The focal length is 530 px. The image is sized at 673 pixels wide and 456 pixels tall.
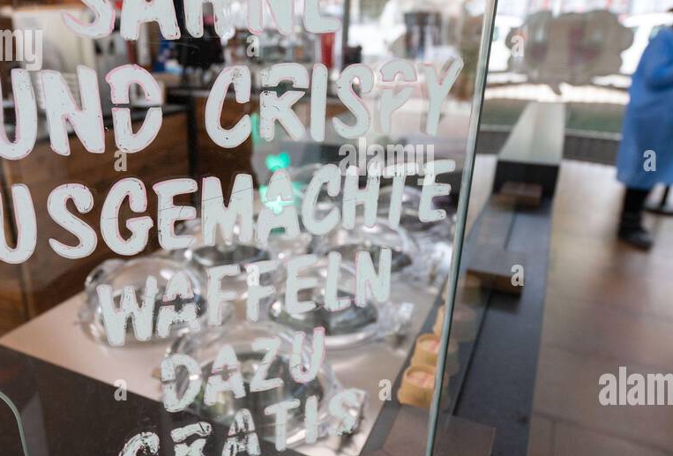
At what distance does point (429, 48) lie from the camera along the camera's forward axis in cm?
131

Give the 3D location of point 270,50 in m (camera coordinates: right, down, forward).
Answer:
(-0.12, -0.33, 0.99)

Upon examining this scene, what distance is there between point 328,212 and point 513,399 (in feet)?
2.60

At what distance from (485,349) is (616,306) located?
5.20ft

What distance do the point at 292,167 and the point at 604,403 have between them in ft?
5.81

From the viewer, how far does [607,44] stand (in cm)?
524

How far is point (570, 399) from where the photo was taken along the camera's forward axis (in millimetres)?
2088

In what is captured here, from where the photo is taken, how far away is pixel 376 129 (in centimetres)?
85

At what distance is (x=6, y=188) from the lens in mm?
1123

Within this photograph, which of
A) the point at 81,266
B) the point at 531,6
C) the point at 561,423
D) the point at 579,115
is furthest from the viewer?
the point at 579,115

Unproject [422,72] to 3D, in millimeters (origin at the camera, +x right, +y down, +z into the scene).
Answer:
(137, -242, 806)

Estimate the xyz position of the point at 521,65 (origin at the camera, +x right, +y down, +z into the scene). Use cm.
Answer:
(127, -111, 346)

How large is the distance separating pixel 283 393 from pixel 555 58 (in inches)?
202

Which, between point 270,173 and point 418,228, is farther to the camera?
point 418,228

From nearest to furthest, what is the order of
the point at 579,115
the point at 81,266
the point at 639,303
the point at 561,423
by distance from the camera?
1. the point at 81,266
2. the point at 561,423
3. the point at 639,303
4. the point at 579,115

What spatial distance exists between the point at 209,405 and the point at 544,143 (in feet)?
11.0

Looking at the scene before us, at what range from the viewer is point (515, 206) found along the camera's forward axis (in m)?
2.94

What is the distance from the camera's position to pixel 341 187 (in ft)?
2.87

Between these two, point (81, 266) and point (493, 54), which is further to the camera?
point (81, 266)

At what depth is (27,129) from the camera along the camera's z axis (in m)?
0.77

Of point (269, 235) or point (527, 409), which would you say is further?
point (527, 409)

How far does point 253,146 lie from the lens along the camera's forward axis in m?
0.86

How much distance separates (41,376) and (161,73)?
2.34 feet
